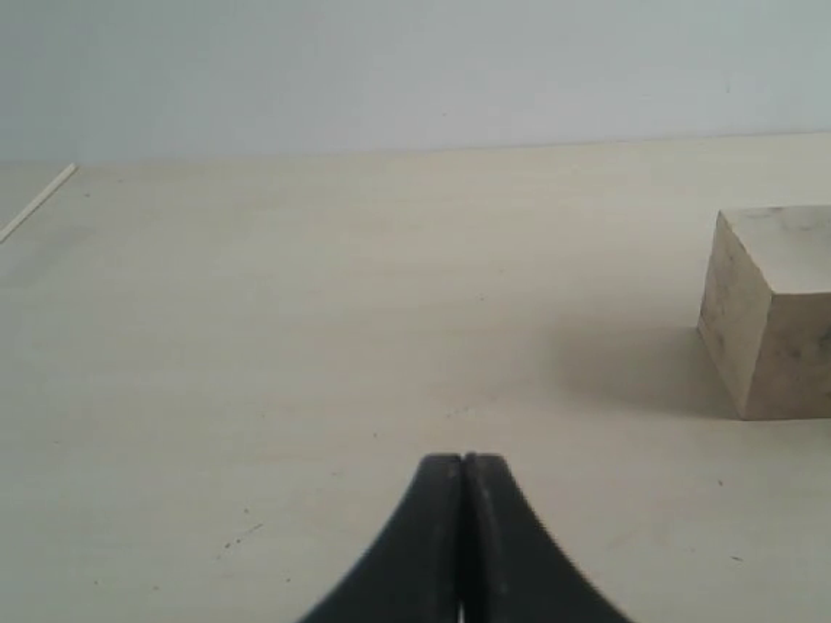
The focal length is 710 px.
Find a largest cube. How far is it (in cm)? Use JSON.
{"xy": [815, 323], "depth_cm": 32.3}
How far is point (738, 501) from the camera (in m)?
0.317
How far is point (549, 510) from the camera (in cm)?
31.9
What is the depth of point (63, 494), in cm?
35.5
